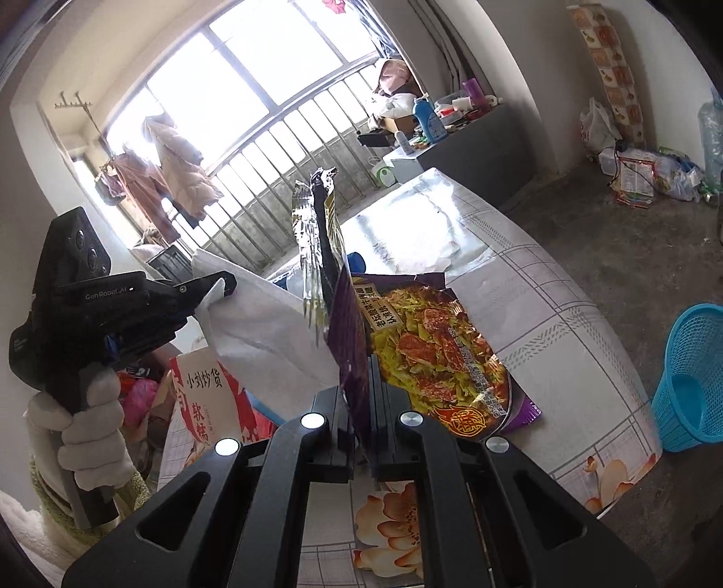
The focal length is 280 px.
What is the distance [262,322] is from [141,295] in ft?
0.268

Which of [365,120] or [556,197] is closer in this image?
[556,197]

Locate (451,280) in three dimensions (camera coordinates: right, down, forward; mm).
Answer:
(94, -19, 270)

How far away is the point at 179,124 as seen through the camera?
5.826ft

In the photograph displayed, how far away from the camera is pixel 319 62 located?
178.3 cm

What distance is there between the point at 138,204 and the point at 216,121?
3.384 feet

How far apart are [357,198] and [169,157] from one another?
5.303ft

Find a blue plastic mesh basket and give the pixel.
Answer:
(692,385)

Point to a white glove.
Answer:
(88, 421)

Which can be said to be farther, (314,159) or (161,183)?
(314,159)

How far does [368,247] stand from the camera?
427mm

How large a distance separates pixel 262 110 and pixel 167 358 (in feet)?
6.896

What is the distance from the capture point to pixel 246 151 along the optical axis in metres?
1.984

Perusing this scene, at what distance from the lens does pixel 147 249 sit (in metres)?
1.835

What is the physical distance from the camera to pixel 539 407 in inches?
5.45

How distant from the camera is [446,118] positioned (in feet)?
3.106

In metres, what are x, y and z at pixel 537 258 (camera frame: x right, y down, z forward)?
(0.174, -0.040, 0.229)

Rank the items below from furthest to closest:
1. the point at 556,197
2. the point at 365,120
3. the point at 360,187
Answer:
the point at 360,187 > the point at 365,120 > the point at 556,197

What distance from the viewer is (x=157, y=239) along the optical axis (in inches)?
83.30
